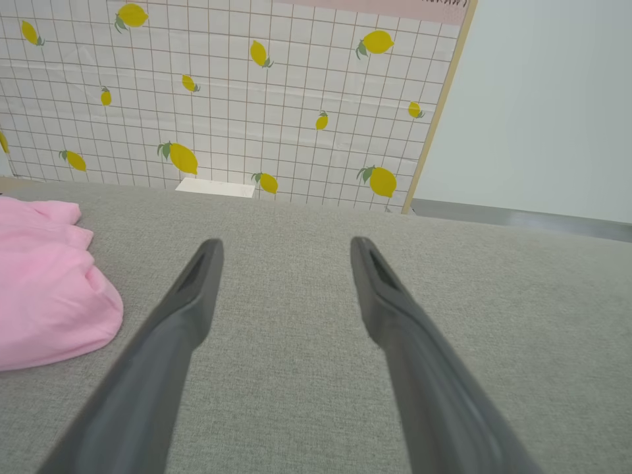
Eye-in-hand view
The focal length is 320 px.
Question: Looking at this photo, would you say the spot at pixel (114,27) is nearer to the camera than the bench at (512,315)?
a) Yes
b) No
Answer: b

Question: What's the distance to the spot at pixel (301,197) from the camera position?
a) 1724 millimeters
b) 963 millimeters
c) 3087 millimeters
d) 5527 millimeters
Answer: b

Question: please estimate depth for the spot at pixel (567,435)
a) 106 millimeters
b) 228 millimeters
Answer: b

